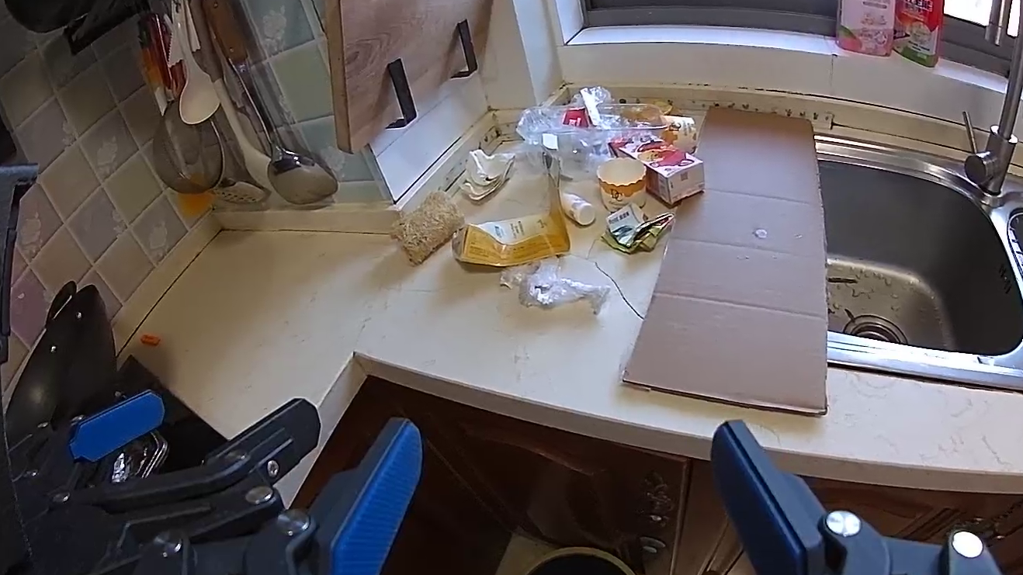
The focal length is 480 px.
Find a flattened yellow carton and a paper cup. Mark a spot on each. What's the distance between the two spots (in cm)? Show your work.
Flattened yellow carton: at (516, 240), depth ≈ 50.8 cm
Paper cup: at (621, 184), depth ≈ 49.8 cm
Offset in the image plane ≈ 12.8 cm
Depth offset = 50.8 − 49.8 = 1.0 cm
Total distance = √(offset in the image plane² + depth offset²) = √(12.8² + 1.0²) = 12.8 cm
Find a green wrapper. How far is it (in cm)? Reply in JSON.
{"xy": [632, 232], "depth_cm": 49.9}
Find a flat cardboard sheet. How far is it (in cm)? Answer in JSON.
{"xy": [745, 261], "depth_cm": 43.4}
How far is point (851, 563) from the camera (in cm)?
6.3
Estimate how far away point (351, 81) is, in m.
0.391
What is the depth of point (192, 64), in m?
0.414
